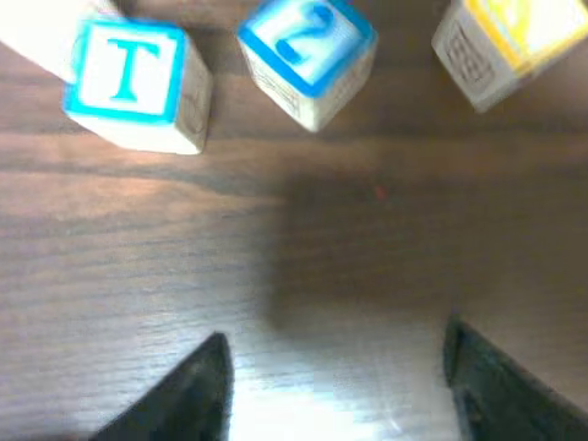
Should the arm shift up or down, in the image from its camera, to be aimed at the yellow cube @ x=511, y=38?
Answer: up
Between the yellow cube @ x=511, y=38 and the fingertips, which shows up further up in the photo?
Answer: the yellow cube @ x=511, y=38
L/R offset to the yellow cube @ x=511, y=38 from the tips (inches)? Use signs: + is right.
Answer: 2.1
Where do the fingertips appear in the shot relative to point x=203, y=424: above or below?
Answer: above
